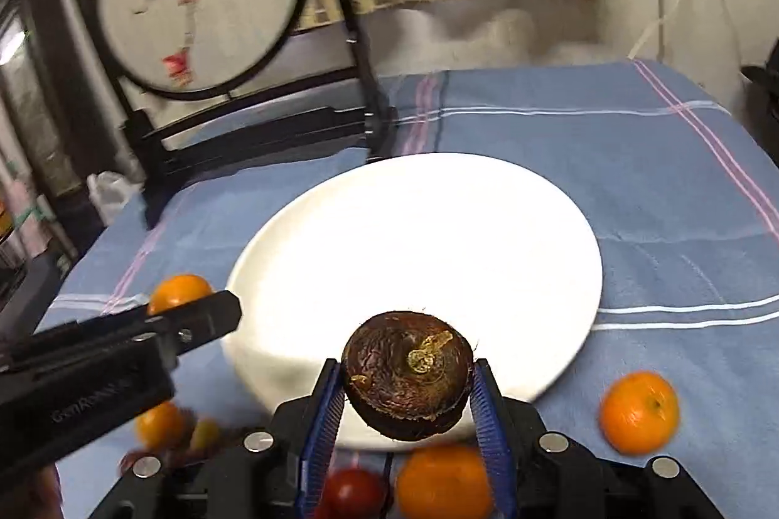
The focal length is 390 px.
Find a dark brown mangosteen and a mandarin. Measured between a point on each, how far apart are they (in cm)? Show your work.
Dark brown mangosteen: at (409, 375), depth ≈ 11.0 cm
Mandarin: at (639, 413), depth ≈ 15.1 cm
Gap across the image ≈ 11.5 cm
Depth gap = 15.1 - 11.0 = 4.1 cm
Straight-line distance = sqrt(gap across the image^2 + depth gap^2) = sqrt(11.5^2 + 4.1^2) = 12.2 cm
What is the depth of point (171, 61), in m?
0.354
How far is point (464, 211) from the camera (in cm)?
31.2
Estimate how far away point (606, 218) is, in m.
0.283
